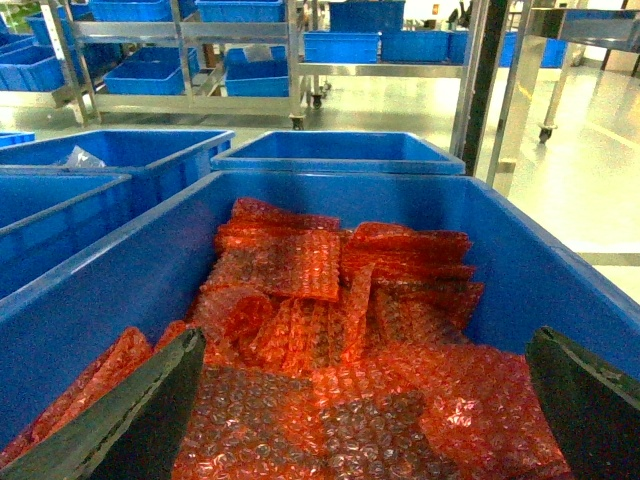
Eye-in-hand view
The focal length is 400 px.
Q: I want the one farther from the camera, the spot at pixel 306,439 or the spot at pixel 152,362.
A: The spot at pixel 306,439
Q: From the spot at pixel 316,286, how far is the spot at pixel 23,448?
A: Approx. 24.1 centimetres
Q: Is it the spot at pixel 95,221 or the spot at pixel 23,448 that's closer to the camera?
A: The spot at pixel 23,448
